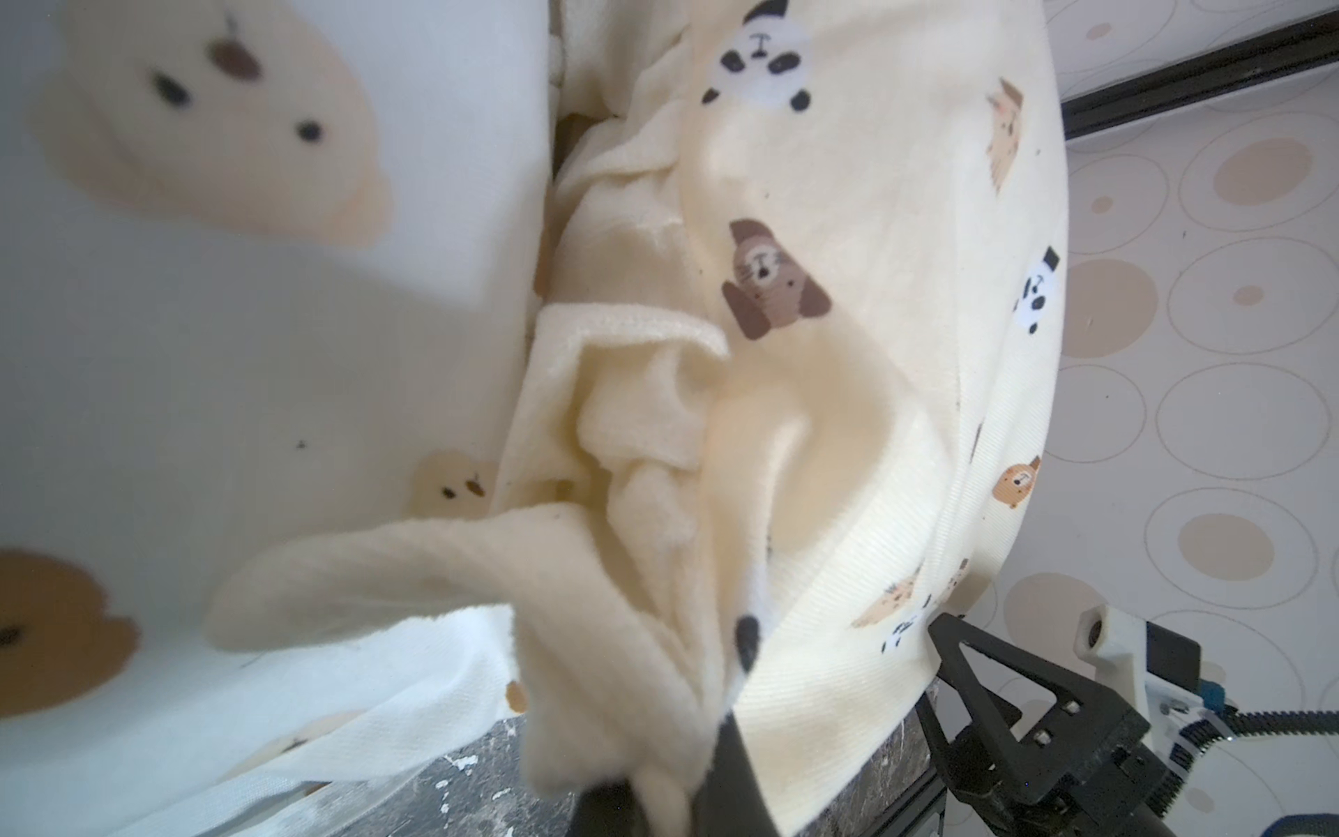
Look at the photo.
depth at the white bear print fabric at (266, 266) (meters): 0.076
